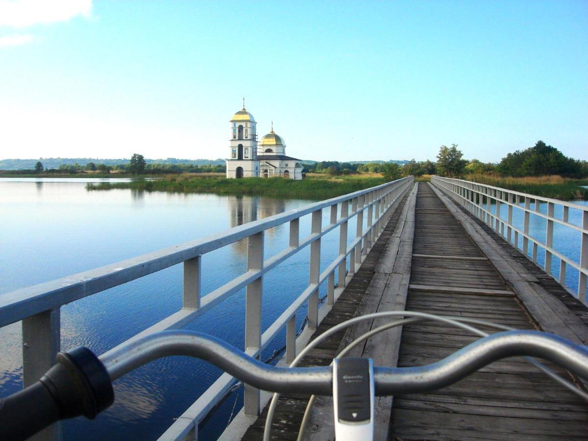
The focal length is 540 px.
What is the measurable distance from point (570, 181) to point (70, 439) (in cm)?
5364

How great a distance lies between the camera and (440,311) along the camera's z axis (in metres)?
5.19

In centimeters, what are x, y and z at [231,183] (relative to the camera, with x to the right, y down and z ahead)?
(-745, -432, 6362)

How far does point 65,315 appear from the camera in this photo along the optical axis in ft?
32.2

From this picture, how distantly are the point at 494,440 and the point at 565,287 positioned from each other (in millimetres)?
4142

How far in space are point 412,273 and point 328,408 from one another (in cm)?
437

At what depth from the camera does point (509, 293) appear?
578cm

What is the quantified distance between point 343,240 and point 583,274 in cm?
260

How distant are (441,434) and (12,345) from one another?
22.1ft

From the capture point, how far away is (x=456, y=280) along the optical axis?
665 centimetres

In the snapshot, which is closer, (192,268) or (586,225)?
(192,268)

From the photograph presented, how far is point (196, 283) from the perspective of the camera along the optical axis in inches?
84.0

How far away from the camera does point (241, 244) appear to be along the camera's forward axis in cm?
1984

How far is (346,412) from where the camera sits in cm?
87

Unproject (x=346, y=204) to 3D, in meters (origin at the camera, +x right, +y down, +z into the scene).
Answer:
(0.59, -0.18, 6.05)

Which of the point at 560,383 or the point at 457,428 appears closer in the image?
the point at 560,383

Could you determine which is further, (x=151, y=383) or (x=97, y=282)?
(x=151, y=383)

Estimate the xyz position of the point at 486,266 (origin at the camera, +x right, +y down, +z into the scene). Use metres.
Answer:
(2.74, 0.66, 7.64)

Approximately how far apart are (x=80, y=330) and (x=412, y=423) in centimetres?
725

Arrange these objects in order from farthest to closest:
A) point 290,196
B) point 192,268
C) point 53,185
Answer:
point 53,185 → point 290,196 → point 192,268

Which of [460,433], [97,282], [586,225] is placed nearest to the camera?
[97,282]

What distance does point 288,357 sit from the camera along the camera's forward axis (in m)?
3.99

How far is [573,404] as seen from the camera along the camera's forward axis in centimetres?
316
